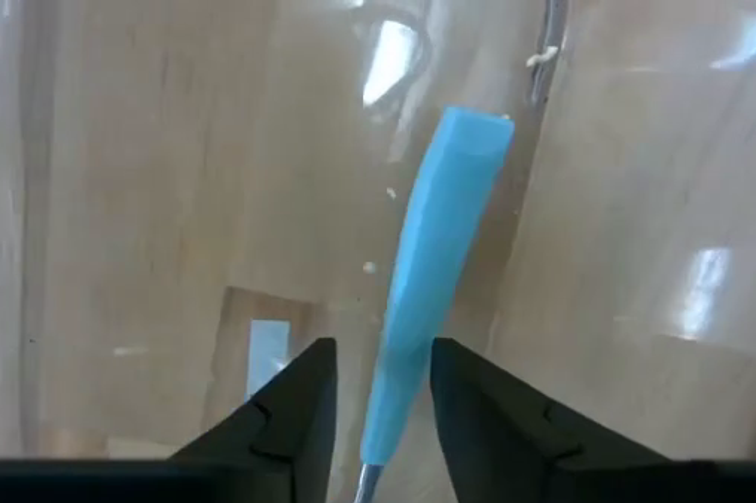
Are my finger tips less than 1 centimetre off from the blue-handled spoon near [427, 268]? No
